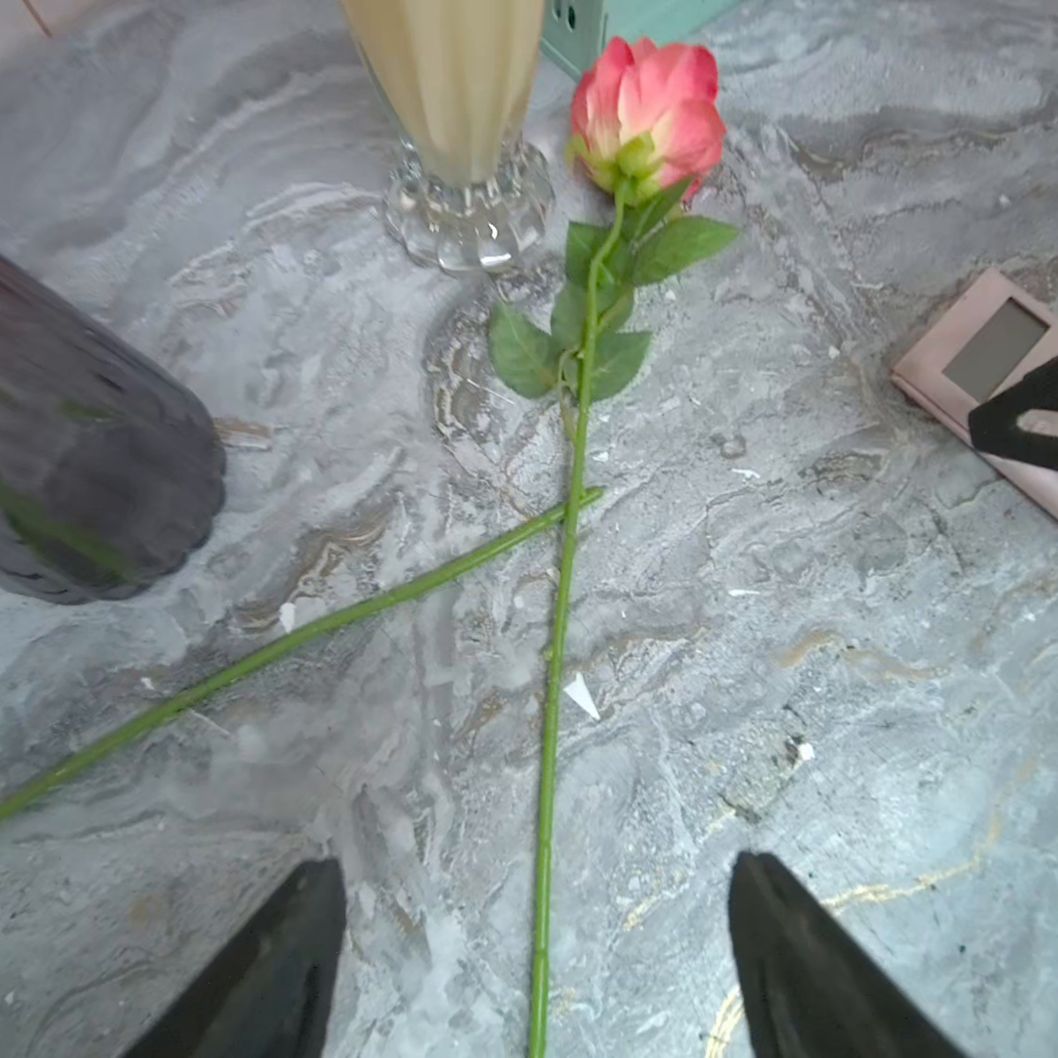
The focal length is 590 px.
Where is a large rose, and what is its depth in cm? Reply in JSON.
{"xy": [648, 126], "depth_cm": 27.3}
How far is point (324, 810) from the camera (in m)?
0.235
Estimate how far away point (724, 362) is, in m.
0.294
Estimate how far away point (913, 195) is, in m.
0.326
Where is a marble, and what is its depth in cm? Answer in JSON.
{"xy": [1030, 802], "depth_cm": 23.7}
